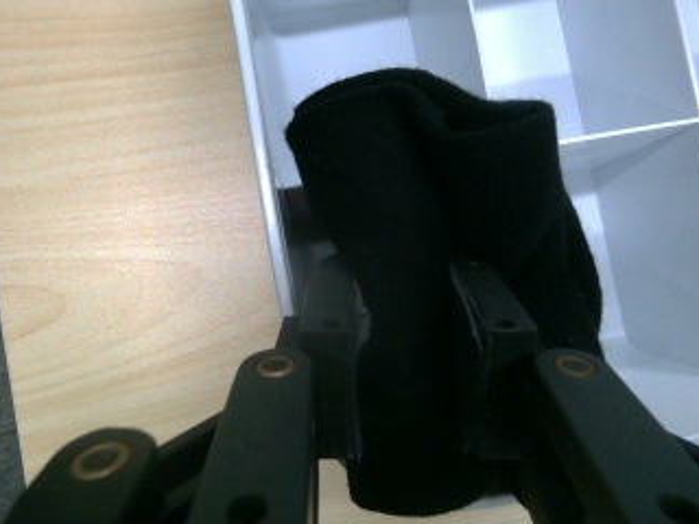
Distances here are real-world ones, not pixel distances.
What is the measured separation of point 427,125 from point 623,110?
0.116 m

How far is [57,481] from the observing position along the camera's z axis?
5.2 centimetres

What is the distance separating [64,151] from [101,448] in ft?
0.500

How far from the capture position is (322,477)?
17.5cm

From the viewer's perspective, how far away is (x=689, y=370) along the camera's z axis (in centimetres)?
14.8

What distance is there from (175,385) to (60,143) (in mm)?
98

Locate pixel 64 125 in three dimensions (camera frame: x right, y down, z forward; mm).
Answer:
(-105, -50, 174)

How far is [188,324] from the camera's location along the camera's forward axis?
0.174 meters

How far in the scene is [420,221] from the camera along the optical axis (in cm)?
8.7

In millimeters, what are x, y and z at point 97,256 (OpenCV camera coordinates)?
(-92, -2, 173)

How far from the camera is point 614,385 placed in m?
0.065

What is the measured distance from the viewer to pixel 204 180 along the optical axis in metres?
0.177

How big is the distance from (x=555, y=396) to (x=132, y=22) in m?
0.191

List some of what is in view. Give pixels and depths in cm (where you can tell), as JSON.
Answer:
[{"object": "black sock", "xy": [437, 252]}, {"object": "divided tray", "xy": [656, 164], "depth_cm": 15.1}]

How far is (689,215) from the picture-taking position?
0.142m

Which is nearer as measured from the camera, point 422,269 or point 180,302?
point 422,269

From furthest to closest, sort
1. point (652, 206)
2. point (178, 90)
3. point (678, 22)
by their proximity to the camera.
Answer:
point (178, 90), point (652, 206), point (678, 22)

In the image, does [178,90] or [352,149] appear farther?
[178,90]
